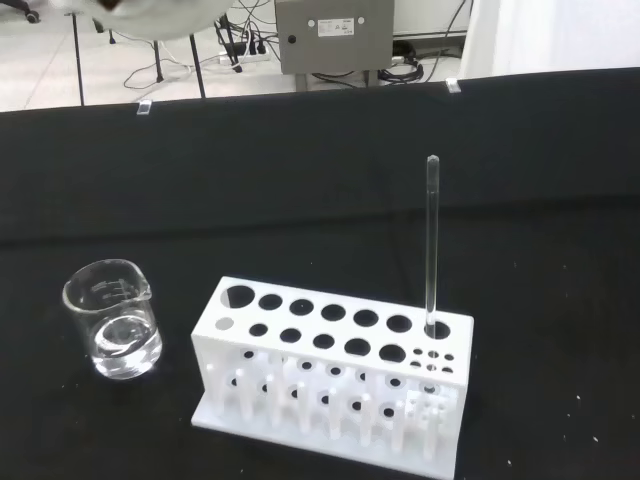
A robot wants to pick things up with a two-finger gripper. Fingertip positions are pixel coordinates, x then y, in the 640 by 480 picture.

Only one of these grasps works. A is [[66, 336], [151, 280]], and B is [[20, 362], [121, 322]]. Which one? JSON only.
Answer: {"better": "A", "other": "finger_hits_object"}

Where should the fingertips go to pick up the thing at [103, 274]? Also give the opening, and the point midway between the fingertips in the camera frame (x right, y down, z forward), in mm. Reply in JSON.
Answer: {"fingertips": [[60, 325], [159, 288]], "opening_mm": 90, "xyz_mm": [-194, 61, 564]}

